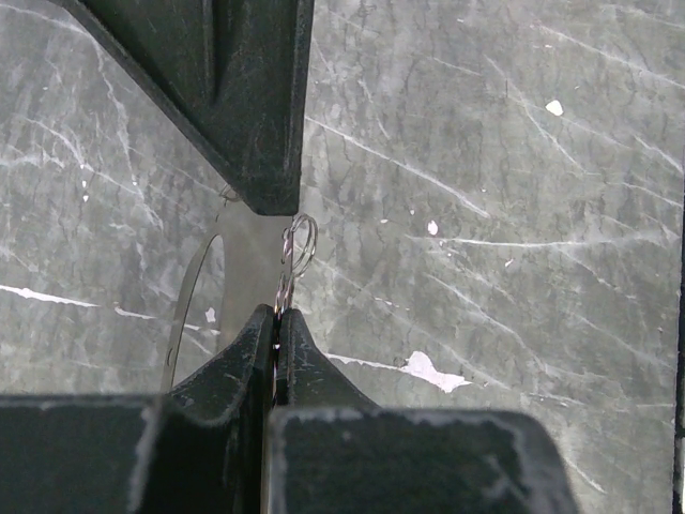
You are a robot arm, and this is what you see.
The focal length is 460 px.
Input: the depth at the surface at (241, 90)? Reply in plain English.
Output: From the lens, the surface at (241, 90) is about 109mm away.
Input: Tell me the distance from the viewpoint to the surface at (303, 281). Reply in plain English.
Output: The depth of the surface at (303, 281) is 276mm.
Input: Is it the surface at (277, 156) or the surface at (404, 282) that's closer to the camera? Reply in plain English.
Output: For the surface at (277, 156) versus the surface at (404, 282), closer to the camera is the surface at (277, 156).
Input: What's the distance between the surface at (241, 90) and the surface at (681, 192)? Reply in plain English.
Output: The straight-line distance between the surface at (241, 90) and the surface at (681, 192) is 272mm.
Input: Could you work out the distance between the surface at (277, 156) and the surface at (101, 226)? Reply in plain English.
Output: From the surface at (277, 156) to the surface at (101, 226) it is 225mm.
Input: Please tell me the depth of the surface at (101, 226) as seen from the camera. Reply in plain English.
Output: The surface at (101, 226) has a depth from the camera of 291mm.
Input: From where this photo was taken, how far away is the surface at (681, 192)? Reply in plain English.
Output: From the viewpoint of this photo, the surface at (681, 192) is 277mm away.
